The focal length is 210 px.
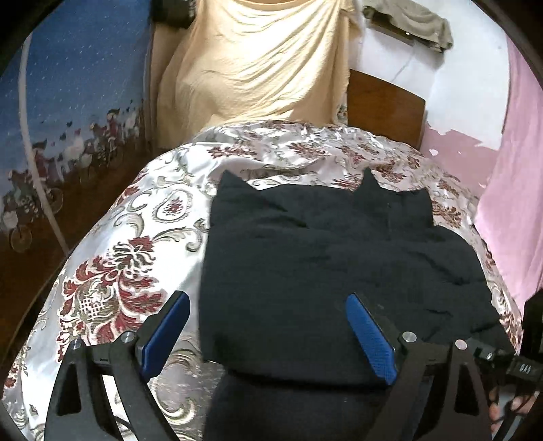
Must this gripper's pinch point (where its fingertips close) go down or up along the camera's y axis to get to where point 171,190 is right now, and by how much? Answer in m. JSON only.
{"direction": "up", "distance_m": 0.116}

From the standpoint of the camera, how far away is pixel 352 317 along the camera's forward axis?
106 millimetres

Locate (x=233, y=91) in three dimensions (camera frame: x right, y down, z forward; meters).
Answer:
(-0.183, -0.757, 0.891)

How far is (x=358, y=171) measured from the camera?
2.104ft

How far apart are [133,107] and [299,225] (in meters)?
0.986

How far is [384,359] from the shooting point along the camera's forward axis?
6.4 centimetres

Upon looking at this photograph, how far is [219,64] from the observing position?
85.2 cm

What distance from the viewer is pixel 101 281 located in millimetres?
180

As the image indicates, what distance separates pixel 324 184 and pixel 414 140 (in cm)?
149.5

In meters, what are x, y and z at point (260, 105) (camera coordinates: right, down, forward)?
(-0.041, -0.688, 0.950)

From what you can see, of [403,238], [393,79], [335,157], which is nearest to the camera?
[403,238]

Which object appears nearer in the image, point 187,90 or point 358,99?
point 187,90

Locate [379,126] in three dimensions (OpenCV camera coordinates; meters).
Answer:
(0.868, -0.856, 1.300)

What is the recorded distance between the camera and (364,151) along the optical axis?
0.945 meters

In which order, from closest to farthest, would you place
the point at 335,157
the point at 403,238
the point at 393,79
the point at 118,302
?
the point at 118,302, the point at 403,238, the point at 335,157, the point at 393,79

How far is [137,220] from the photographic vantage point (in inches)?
10.97

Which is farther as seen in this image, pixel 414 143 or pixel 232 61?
pixel 414 143

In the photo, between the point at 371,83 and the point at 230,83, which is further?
the point at 371,83

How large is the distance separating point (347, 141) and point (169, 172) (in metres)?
0.978

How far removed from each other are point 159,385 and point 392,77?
1978mm

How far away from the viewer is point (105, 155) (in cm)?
61.7

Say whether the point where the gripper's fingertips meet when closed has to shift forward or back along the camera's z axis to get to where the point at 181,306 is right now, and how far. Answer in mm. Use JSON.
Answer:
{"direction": "back", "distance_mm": 30}

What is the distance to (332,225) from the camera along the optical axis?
0.322m

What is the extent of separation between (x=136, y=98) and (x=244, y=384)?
1.158 meters

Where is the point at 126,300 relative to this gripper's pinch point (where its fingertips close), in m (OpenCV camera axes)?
(-0.146, 0.032, 0.043)

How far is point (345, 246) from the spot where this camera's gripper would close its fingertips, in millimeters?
150

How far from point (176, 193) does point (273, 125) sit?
2.086ft
